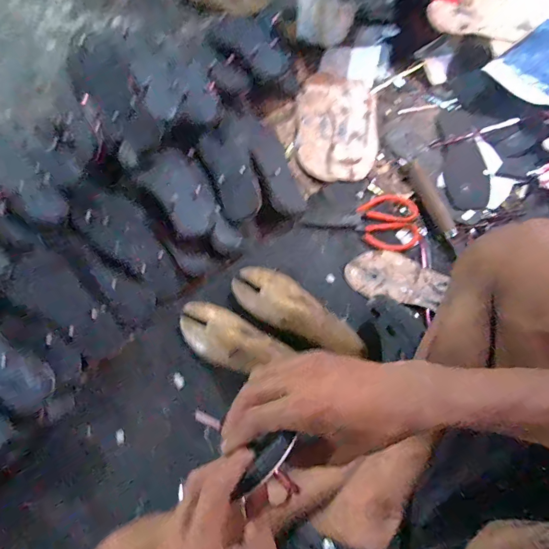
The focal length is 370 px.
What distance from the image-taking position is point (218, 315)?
2.001 ft

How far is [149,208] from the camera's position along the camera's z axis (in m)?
0.65

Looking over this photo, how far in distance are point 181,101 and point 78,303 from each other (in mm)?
398

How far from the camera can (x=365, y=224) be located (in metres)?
0.67

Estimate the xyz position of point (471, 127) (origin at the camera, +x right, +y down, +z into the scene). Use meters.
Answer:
(0.385, -0.287, 0.731)

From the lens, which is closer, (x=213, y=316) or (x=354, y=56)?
(x=213, y=316)

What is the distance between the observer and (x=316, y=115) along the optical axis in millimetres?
774

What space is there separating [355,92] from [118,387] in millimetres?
737

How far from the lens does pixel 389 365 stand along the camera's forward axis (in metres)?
0.31

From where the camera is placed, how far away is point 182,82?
693 millimetres

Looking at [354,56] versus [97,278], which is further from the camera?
[354,56]

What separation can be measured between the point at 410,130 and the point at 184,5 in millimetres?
656

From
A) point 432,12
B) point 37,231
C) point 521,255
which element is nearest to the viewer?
point 521,255

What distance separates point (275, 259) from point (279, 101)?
36.6 cm

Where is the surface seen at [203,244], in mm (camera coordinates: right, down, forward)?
(-125, -54, 661)

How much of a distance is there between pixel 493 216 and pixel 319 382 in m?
0.56

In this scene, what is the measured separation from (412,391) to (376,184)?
0.49 m

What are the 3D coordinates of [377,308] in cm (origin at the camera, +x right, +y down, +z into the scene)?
(15.1, 4.9, 54.4)

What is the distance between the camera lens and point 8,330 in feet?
1.86

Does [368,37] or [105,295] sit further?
[368,37]

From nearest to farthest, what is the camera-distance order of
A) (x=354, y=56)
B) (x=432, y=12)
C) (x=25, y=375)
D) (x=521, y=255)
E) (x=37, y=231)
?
(x=521, y=255)
(x=25, y=375)
(x=37, y=231)
(x=432, y=12)
(x=354, y=56)

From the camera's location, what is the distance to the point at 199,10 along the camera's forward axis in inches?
36.83

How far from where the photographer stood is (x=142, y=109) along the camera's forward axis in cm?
64.6
